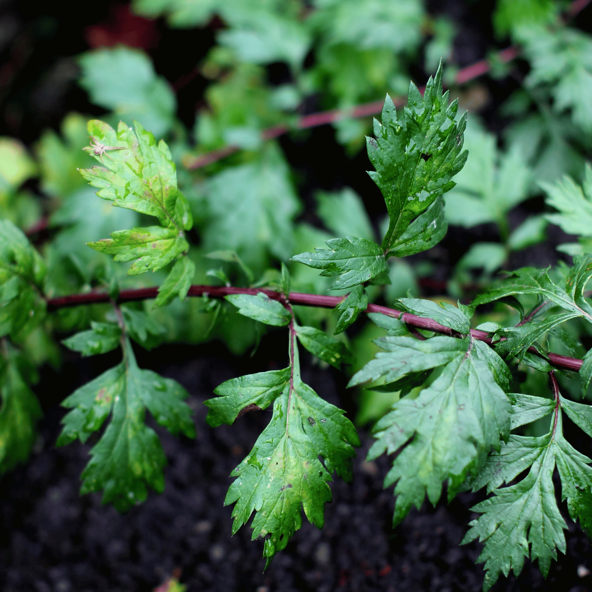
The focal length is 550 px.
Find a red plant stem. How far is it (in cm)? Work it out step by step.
Pixel: (304, 302)
Edge pixels: (47, 302), (577, 360)
Apparent size = √((577 − 47)² + (360 − 302)²) = 533 px
Actual size ≈ 15.1 cm
Depth = focal length × actual size ÷ apparent size = 550 × 15.1 ÷ 533 = 15.6 cm
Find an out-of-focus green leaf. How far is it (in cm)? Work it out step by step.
Pixel: (252, 210)
Edge pixels: (241, 259), (270, 144)
Apparent size = √((270 − 241)² + (259 − 144)²) = 119 px
Actual size ≈ 5.4 cm
Depth = focal length × actual size ÷ apparent size = 550 × 5.4 ÷ 119 = 25.0 cm
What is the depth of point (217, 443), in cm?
23.2
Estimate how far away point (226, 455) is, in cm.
22.9
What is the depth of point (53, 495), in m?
0.229
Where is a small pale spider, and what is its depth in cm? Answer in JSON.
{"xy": [103, 149], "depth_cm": 14.5}
